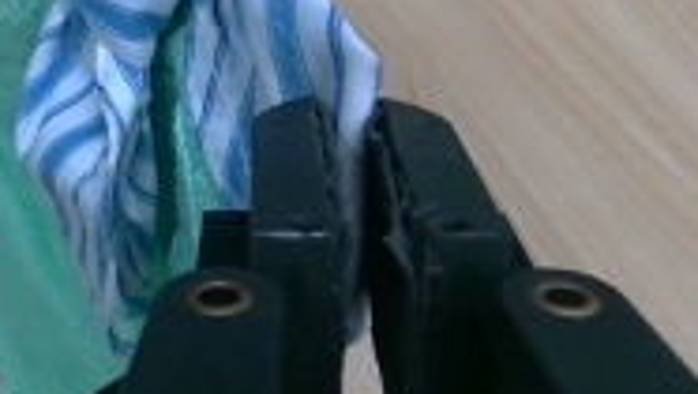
Depth reading at pixel <343, 80>?
A. 2 in B. 6 in C. 4 in
-> C
So is pixel <9, 275> further from the camera than 5.8 in, would you say?
A. Yes B. No
-> A
Relative to the camera, is pixel <50, 317> farther off than pixel <215, 61>?
A. No B. Yes
-> B
Estimate depth: pixel <121, 264>.
A. 4 in B. 6 in C. 10 in
-> A
closer to camera: pixel <523, 324> or pixel <174, 238>?
A. pixel <174, 238> B. pixel <523, 324>
-> B
